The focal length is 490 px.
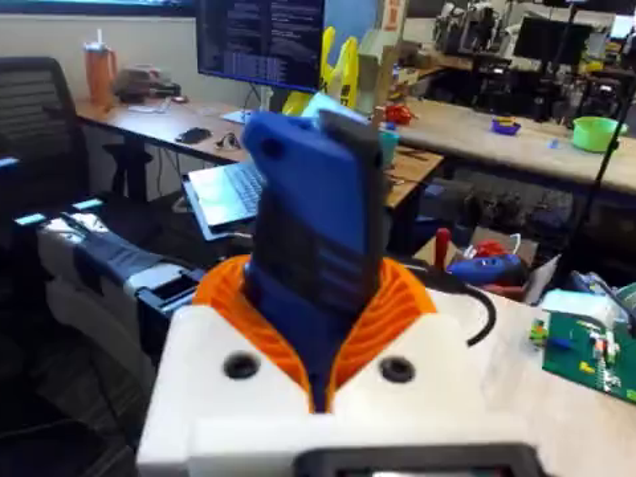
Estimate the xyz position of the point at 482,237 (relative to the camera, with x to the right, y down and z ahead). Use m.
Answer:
(0.401, -0.002, 1.194)

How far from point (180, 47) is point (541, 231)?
213.0cm

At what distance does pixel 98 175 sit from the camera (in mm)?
2076

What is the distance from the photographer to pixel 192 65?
8.786 feet

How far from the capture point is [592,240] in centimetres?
218.7

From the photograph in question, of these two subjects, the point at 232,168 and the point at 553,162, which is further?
the point at 553,162

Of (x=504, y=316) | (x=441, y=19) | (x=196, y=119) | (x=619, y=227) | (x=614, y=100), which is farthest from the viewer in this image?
(x=441, y=19)

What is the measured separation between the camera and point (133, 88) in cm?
210.0

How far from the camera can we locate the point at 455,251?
1.166 m

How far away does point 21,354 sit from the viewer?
1594 millimetres

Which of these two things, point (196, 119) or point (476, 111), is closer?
point (196, 119)

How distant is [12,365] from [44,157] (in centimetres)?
74.9

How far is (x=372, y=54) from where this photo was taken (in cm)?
224.0

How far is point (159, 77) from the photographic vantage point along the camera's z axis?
2.200 metres

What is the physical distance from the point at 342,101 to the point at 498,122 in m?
0.914

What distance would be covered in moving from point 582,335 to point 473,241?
1.439 feet

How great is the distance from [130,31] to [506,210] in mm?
2168

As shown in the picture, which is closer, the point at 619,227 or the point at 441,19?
the point at 619,227

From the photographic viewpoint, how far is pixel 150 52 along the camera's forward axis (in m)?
2.402

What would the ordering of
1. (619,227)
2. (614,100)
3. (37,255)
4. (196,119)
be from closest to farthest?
(37,255) → (196,119) → (619,227) → (614,100)

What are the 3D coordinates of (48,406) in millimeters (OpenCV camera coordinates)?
(-802, 499, 1424)

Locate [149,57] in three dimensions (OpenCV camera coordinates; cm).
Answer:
(-85.0, -91.1, 239.9)

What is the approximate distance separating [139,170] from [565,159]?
1809mm
